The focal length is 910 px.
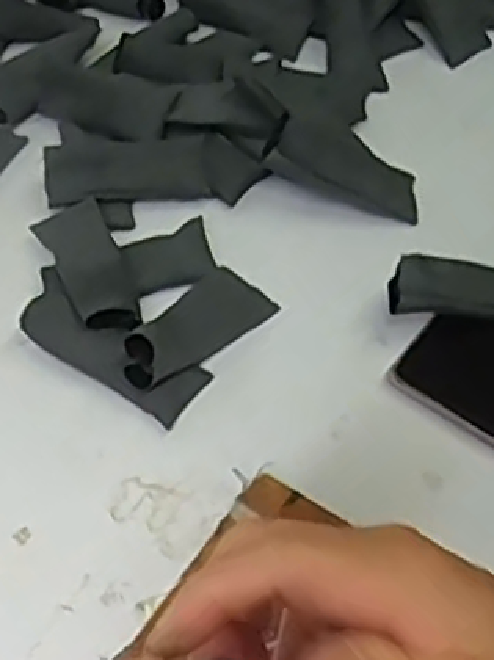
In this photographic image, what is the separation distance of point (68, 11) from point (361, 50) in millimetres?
229

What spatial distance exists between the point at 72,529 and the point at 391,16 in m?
0.460

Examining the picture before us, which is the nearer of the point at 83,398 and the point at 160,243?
the point at 83,398

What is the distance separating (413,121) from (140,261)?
23.7cm

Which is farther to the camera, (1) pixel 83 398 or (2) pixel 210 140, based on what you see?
(2) pixel 210 140

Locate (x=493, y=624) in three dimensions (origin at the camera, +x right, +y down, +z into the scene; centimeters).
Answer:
(5.9, 7.1, 22.3)

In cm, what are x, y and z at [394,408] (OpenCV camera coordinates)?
(8.0, 4.2, 50.1)

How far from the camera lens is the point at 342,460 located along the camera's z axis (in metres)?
0.486

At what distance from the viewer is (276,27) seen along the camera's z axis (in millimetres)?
690

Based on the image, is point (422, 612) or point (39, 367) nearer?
point (422, 612)

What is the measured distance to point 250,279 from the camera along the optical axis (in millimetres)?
554

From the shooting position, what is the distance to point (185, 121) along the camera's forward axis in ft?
1.979

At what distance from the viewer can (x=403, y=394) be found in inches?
19.71

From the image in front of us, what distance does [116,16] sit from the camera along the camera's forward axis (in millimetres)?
717

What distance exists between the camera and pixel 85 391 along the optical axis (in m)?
0.502

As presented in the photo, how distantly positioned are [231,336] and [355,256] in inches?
4.02

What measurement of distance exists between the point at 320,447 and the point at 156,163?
222 mm

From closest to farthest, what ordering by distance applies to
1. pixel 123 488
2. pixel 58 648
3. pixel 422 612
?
pixel 422 612 → pixel 58 648 → pixel 123 488

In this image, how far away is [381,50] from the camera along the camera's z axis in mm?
691

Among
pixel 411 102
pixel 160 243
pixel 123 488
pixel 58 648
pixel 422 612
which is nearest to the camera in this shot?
pixel 422 612

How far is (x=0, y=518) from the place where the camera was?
1.515ft

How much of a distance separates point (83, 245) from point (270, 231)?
4.62 inches

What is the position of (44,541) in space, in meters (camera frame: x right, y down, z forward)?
(-0.102, 0.106, 0.455)
